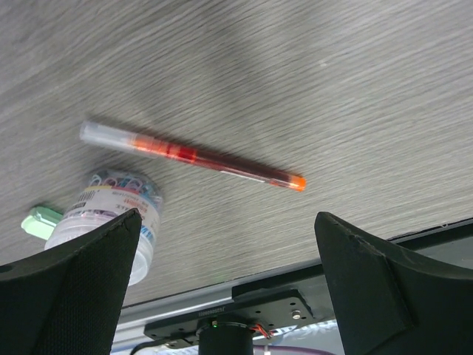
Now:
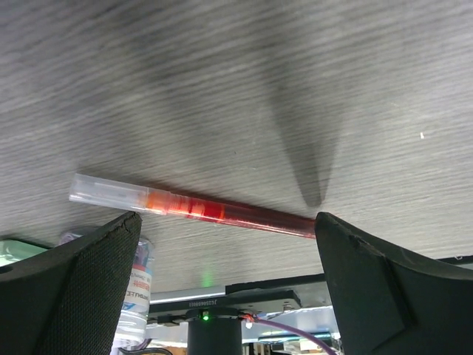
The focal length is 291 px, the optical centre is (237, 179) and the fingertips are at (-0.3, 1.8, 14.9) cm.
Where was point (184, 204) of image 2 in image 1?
[163, 147]
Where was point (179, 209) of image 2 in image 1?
[159, 151]
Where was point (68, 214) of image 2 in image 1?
[83, 175]
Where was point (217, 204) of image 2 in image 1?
[190, 149]
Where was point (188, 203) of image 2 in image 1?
[166, 146]
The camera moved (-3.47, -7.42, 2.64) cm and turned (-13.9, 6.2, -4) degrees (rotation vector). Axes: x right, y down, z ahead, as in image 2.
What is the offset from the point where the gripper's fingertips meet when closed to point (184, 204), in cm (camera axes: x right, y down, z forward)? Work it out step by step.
Same point in image 1: (163, 147)
Lens distortion: small
With the camera's turn undone = (163, 147) rotated by (13.9, -6.2, 4) degrees = (128, 63)
Shift in y = 63 − 204 = -141 px
Pixels from centre = 63 − 179 = -116 px
Depth = (focal length × move down − pixels from centre × move ahead) / shift = (291 × (-7.42) − (-116) × 2.64) / (-141) = (-2159.22 − (-306.24)) / (-141) = -1852.98 / (-141) = 13.1 cm
Right of the camera = (x − centre x) × depth / focal length = (184 − 237) × 13.1 / 291 = -2.4 cm
Down from the camera = (y − centre y) × depth / focal length = (204 − 179) × 13.1 / 291 = 1.1 cm
From the fingertips = (right, down, depth) − fingertips = (-2.4, 1.1, 13.1) − (-0.3, 1.8, 14.9) = (-2.1, -0.7, -1.8) cm
Between the fingers? no
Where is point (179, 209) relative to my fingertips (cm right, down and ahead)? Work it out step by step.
Same point in image 1: (159, 151)
Lens distortion: small
With the camera's turn undone = (159, 151) rotated by (13.9, -6.2, 4) degrees = (123, 67)
Shift in y = 67 − 209 = -142 px
Pixels from centre = 67 − 179 = -112 px
Depth = (focal length × move down − pixels from centre × move ahead) / shift = (291 × (-7.42) − (-112) × 2.64) / (-142) = (-2159.22 − (-295.68)) / (-142) = -1863.54 / (-142) = 13.1 cm
Right of the camera = (x − centre x) × depth / focal length = (179 − 237) × 13.1 / 291 = -2.6 cm
Down from the camera = (y − centre y) × depth / focal length = (209 − 179) × 13.1 / 291 = 1.4 cm
From the fingertips = (right, down, depth) − fingertips = (-2.6, 1.4, 13.1) − (-0.3, 1.8, 14.9) = (-2.3, -0.4, -1.8) cm
Between the fingers? maybe
